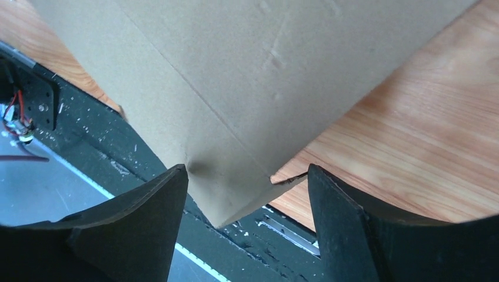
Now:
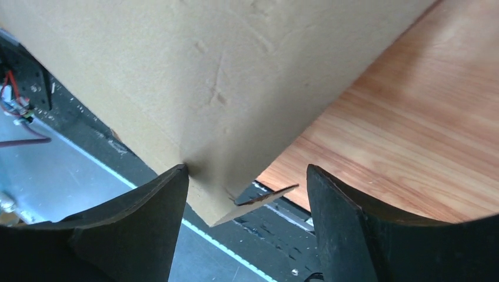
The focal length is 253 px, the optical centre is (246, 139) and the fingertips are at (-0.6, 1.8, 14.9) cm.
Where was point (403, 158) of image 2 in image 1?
[409, 174]
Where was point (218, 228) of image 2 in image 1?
[218, 254]
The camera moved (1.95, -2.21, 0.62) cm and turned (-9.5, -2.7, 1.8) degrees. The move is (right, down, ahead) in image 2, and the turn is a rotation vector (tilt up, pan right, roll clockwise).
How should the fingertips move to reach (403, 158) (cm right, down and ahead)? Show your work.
Same point in image 1: (409, 174)
Lens distortion: small
Corrected for the turn = (409, 174) rotated by (9.5, 2.7, -1.8) degrees = (425, 127)
Parallax in y = 127 - 158 = -31 px
Pixels from centre = 127 - 139 = -12 px
Depth = (focal length × move down - pixels from centre × move ahead) / parallax = (253 × (-2.21) - (-12) × 0.62) / (-31) = (-559.13 - (-7.44)) / (-31) = -551.69 / (-31) = 17.8 cm
Right of the camera ≈ 11.2 cm
Down from the camera ≈ 1.3 cm
From the fingertips = (right, down, depth) - fingertips = (11.2, 1.3, 17.8) - (-0.6, 1.8, 14.9) = (11.8, -0.5, 2.9) cm
Between the fingers? no
